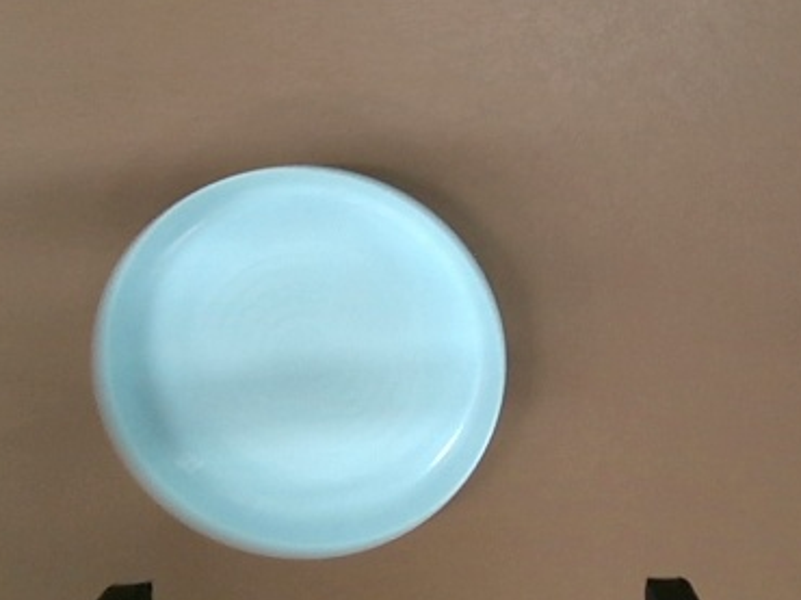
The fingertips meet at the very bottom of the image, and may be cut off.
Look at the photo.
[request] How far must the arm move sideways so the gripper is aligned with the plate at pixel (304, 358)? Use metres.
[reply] 0.058 to the left
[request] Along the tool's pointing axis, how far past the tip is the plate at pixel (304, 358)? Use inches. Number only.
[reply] 9.0
